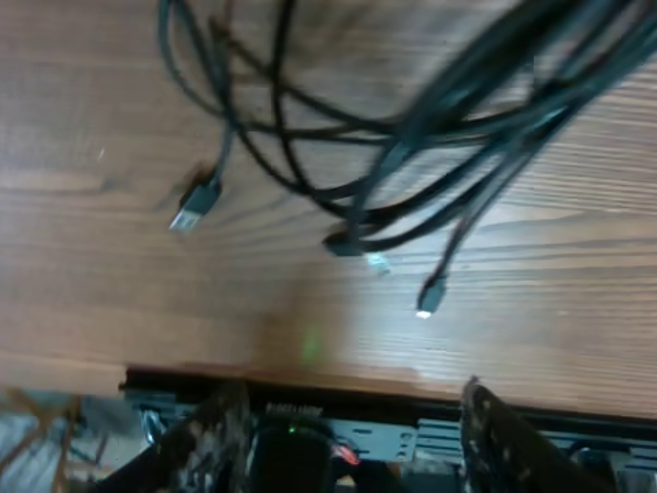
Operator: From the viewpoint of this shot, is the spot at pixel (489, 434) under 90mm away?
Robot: Yes
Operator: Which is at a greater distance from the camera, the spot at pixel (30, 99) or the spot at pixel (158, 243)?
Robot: The spot at pixel (158, 243)
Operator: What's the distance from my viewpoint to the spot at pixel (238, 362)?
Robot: 366mm
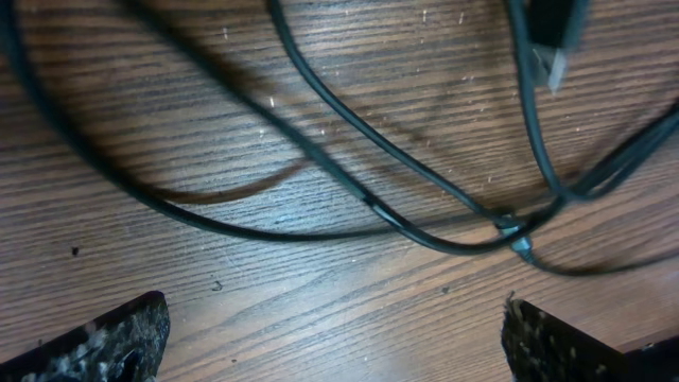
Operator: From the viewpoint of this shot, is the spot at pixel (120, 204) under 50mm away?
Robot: No
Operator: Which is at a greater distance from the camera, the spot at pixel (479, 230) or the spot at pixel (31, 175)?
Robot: The spot at pixel (479, 230)
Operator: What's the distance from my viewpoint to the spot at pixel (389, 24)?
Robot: 103mm
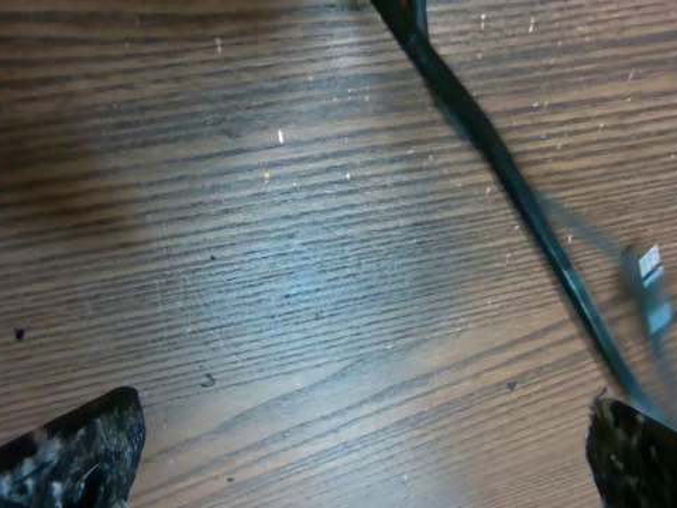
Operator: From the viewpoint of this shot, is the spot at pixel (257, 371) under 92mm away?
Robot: No
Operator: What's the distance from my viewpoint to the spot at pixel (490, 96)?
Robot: 113mm
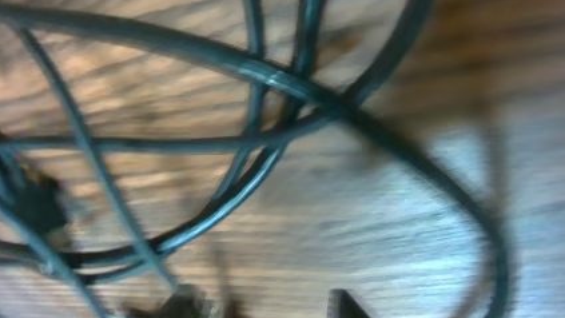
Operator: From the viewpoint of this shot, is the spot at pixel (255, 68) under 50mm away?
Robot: No
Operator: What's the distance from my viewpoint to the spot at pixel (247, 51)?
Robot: 101mm
